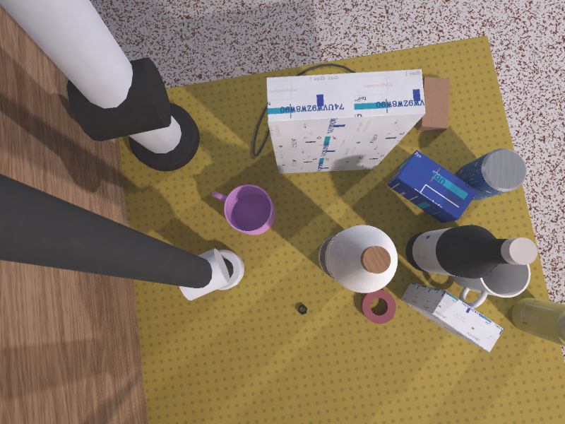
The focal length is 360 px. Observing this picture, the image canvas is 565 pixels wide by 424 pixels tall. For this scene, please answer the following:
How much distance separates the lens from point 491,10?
1429mm

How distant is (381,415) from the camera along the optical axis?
26.19 inches

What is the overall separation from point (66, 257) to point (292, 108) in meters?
0.300

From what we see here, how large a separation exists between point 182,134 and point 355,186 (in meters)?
0.355

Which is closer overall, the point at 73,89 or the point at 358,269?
the point at 358,269

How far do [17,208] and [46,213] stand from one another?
20 millimetres

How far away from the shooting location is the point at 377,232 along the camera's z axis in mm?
459

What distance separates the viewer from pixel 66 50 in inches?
16.11

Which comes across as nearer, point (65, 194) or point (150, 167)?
point (65, 194)

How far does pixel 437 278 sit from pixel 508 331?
0.160m

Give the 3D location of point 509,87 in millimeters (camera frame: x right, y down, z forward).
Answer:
(877, -482, 1392)

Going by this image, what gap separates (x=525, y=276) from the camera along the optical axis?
1.920 ft

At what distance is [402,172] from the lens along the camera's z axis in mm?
641

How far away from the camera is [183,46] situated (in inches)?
57.51

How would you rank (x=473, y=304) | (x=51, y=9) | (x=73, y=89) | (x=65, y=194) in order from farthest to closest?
(x=473, y=304)
(x=65, y=194)
(x=73, y=89)
(x=51, y=9)

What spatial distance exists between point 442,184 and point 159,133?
502mm

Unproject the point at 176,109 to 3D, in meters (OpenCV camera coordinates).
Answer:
(-0.208, -0.201, 0.710)

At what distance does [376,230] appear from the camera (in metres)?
0.465

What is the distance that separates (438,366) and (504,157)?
15.48 inches

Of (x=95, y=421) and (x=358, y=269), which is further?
(x=95, y=421)

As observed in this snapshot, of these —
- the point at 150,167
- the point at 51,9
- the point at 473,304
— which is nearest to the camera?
the point at 51,9

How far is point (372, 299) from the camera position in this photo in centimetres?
67.1

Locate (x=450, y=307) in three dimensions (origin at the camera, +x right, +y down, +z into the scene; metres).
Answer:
(0.246, 0.140, 0.527)
